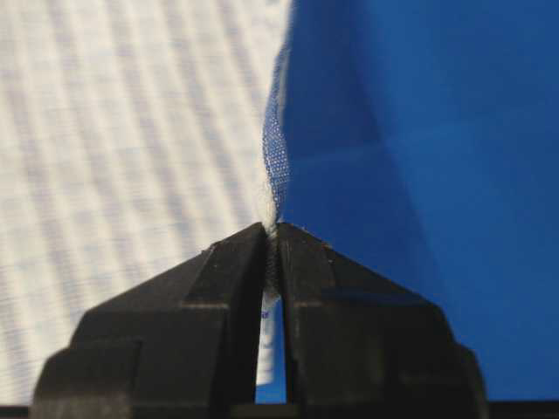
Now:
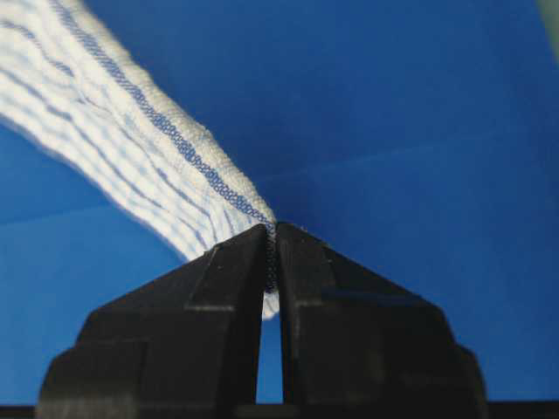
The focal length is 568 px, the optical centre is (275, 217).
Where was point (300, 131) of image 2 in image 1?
[315, 112]
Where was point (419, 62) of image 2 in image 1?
[450, 29]
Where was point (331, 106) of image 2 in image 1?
[351, 82]
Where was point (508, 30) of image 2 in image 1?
out of view
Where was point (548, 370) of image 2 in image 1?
out of view
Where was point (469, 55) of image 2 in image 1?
[506, 20]
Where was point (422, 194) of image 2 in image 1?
[468, 180]
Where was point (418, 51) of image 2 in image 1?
[448, 18]
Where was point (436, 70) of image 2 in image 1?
[470, 38]
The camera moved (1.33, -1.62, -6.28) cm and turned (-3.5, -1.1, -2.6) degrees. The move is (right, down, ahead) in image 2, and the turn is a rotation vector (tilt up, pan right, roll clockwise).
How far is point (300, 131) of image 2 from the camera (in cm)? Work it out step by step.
Same point in image 1: (315, 112)
Lens distortion: small
Without the rotation = (315, 112) rotated by (3.5, 1.1, 2.6) degrees = (332, 78)
Shift in y = 78 - 131 = -53 px
Pixels from centre = 78 - 217 = -139 px
Depth = (focal length × move down - pixels from centre × move ahead) / shift = (568 × (-1.62) - (-139) × (-6.28)) / (-53) = (-920.16 - 872.92) / (-53) = -1793.08 / (-53) = 33.8 cm
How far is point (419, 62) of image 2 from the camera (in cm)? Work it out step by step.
Same point in image 1: (450, 29)
Lens distortion: small
Without the rotation = (450, 29) rotated by (3.5, 1.1, 2.6) degrees = (475, -3)
Shift in y = -3 - 62 = -65 px
Pixels from centre = -3 - 217 = -220 px
Depth = (focal length × move down - pixels from centre × move ahead) / shift = (568 × (-1.62) - (-220) × (-6.28)) / (-65) = (-920.16 - 1381.6) / (-65) = -2301.76 / (-65) = 35.4 cm
